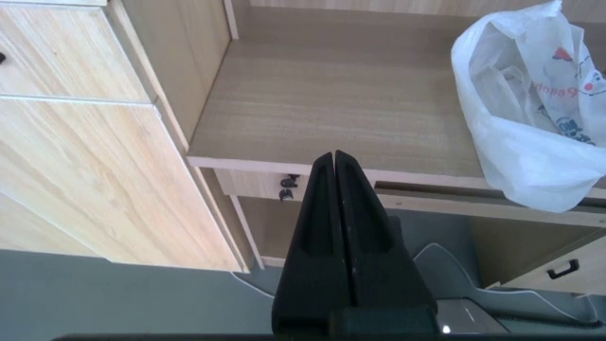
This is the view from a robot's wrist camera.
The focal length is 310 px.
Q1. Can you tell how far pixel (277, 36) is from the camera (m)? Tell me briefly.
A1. The depth of pixel (277, 36) is 0.693 m.

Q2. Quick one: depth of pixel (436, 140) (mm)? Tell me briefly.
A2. From the lens, pixel (436, 140) is about 532 mm away.

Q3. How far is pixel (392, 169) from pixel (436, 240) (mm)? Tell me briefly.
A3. Between pixel (392, 169) and pixel (436, 240), the distance is 789 mm.

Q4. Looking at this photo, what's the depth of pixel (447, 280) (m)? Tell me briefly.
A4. The range from the camera to pixel (447, 280) is 1.082 m.

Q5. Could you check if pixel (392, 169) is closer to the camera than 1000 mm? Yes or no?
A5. Yes

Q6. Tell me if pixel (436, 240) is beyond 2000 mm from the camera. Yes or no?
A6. No

